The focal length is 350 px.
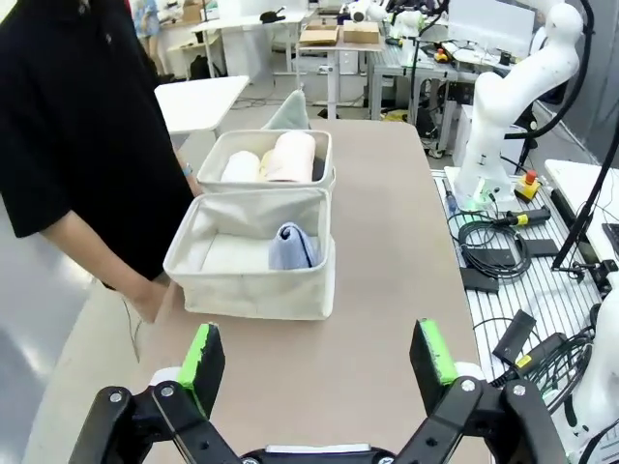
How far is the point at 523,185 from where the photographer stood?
1.032 metres

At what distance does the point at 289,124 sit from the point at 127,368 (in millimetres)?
1328

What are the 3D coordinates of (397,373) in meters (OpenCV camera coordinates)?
(0.147, 0.228, 0.534)

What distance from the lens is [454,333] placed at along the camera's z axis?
1.896ft

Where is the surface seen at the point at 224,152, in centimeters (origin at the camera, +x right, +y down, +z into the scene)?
(-21.0, -21.2, 85.6)

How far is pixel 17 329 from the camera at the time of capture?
61.95 inches

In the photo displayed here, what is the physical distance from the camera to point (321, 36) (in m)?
1.924

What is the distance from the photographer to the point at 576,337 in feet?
2.011

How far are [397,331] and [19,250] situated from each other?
282.0cm

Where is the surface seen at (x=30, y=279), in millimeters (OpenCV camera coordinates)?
(-1910, 305, 1861)

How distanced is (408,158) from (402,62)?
142.6 centimetres

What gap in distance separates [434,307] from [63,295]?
210.2cm

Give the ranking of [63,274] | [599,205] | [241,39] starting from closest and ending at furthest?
[599,205], [63,274], [241,39]

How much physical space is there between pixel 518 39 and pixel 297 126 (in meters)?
2.111

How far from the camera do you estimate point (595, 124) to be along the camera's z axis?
2.614 meters

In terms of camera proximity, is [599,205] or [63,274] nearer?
[599,205]

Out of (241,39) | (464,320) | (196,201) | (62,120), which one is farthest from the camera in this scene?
(241,39)

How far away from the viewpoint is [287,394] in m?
0.517

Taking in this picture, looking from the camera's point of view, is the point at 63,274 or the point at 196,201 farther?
the point at 63,274

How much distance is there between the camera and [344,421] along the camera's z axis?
481 mm

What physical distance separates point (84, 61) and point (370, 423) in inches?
30.31

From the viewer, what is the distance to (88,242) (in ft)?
1.907

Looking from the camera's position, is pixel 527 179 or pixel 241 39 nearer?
pixel 527 179
